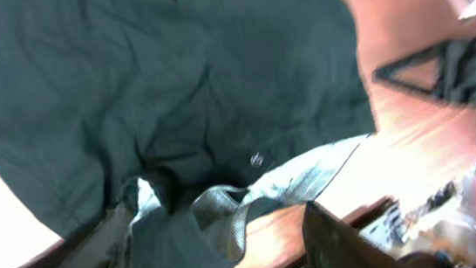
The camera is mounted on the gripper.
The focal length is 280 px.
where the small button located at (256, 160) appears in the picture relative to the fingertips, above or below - Above
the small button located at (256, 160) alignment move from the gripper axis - 5.4 cm to the right, 15.7 cm down
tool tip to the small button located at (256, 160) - 30.3 cm
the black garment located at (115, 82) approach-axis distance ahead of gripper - 23.6 cm
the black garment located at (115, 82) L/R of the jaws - Left
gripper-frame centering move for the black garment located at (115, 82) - 11.7 cm to the left, 3.8 cm down
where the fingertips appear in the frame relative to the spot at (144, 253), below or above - Above
